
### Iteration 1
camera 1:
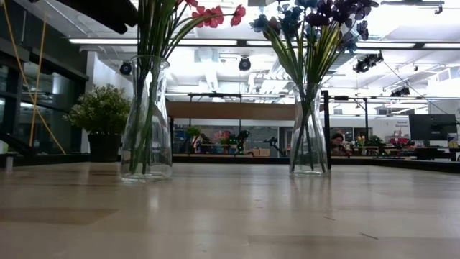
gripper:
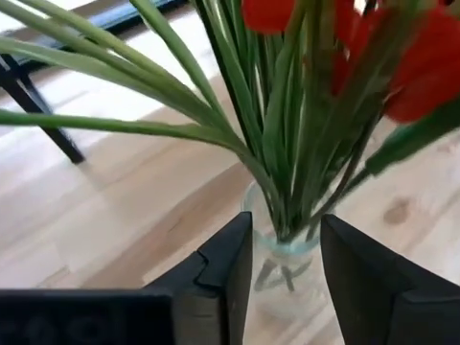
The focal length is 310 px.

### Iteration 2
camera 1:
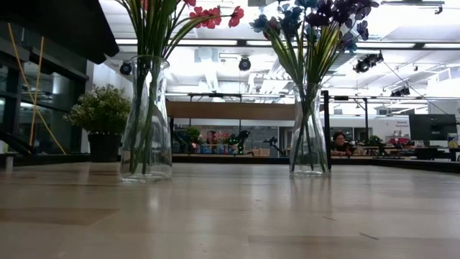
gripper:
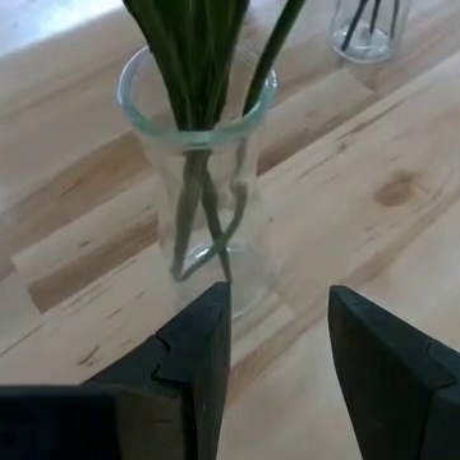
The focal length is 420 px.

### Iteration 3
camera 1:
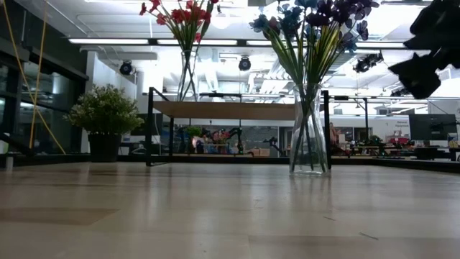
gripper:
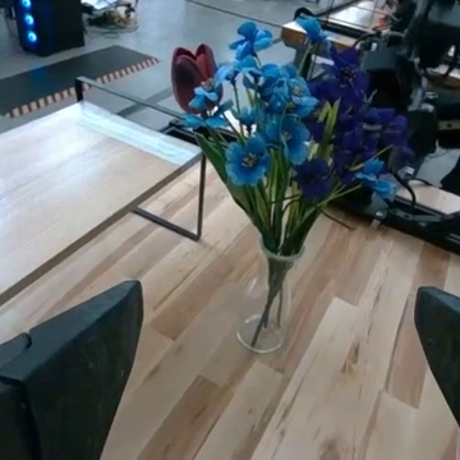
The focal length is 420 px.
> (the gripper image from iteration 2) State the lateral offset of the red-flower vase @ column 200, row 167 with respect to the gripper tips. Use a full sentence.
Measured sideways from the fingers, the position of the red-flower vase @ column 200, row 167 is 25 mm left.
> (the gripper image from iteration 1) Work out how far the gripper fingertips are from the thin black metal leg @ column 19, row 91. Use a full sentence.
The thin black metal leg @ column 19, row 91 is located 281 mm from the end effector's fingertips.
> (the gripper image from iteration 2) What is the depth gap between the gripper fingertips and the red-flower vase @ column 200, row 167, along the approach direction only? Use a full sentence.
Moving straight along its axis, the tool tip reaches the level of the red-flower vase @ column 200, row 167 after 37 mm.
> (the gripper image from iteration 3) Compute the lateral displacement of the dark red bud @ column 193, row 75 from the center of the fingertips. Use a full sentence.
Centering the tool tip on the dark red bud @ column 193, row 75 calls for a sideways translation of 48 mm left.
